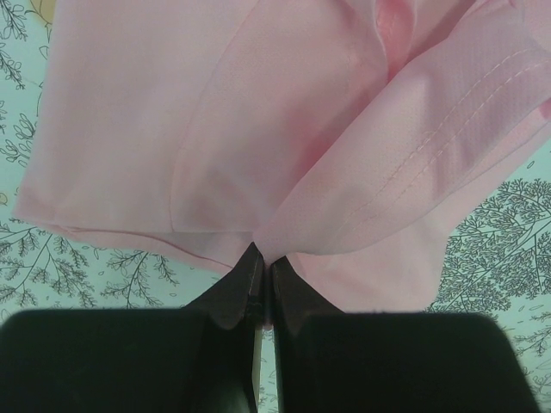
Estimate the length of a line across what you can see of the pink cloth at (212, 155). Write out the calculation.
True size ~ 28.3 cm
Edges: (33, 155), (529, 155)
Size in the image = 529 - 33 = 496 px
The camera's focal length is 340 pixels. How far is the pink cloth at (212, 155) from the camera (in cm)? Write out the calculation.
Depth = focal length * true size / size in the image = 340 * 28.3 / 496 = 19.4 cm
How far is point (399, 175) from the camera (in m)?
0.14
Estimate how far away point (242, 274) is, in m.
0.10
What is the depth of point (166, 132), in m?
0.19
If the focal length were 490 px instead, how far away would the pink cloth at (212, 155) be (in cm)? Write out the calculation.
Depth = focal length * true size / size in the image = 490 * 28.3 / 496 = 28.0 cm
